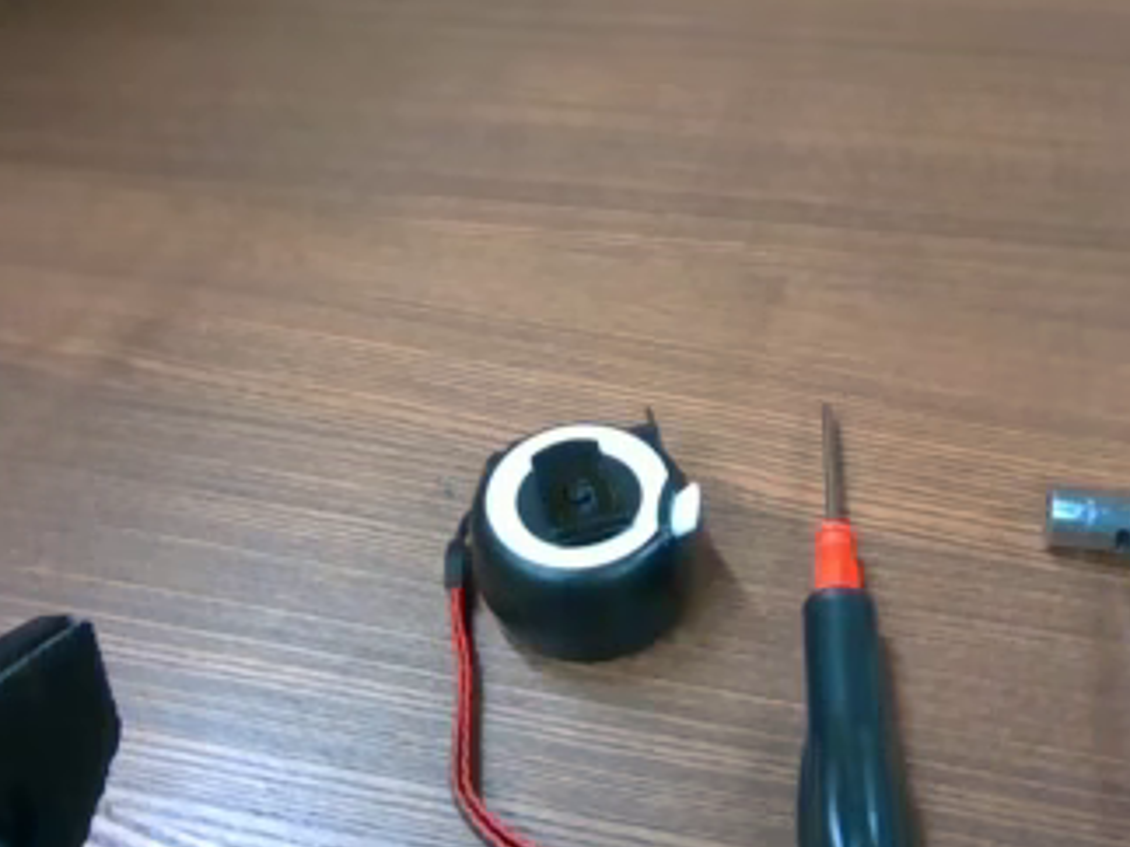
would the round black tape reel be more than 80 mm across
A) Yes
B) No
B

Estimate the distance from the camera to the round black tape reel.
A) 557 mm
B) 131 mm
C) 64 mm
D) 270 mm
D

